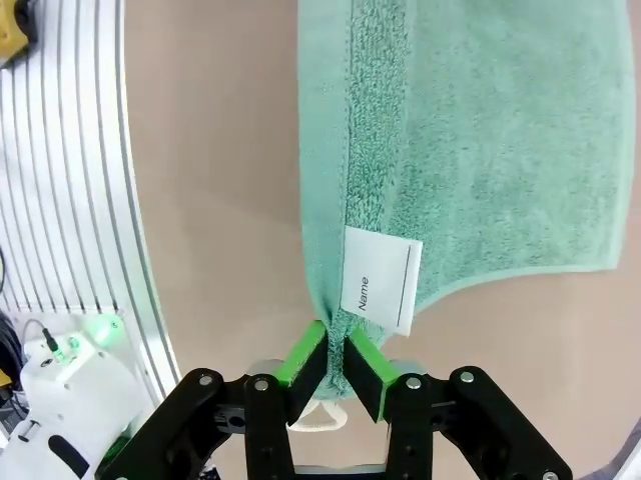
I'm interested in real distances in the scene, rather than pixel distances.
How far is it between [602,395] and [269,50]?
0.487m

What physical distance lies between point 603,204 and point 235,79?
0.302 metres

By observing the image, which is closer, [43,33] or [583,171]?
[583,171]

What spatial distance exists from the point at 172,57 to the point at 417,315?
0.255 metres

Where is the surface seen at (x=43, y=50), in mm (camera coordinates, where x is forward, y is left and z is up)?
(306, 345, 243)

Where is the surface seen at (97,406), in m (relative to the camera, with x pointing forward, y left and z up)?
(0.360, 0.278, -0.199)

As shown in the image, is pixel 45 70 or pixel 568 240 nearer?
pixel 568 240

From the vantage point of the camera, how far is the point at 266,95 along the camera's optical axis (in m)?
0.216

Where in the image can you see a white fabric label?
(380,281)

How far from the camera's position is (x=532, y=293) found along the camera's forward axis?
10.41 inches

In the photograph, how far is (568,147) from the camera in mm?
221

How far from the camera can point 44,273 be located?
0.401m

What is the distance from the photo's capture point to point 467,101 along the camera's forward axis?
0.675 feet

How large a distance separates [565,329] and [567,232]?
0.098m

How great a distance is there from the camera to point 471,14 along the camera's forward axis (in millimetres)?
191

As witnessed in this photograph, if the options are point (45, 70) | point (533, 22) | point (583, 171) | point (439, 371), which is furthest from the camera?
point (45, 70)

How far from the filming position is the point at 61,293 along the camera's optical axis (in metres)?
0.410

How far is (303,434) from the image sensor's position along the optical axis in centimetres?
30.7
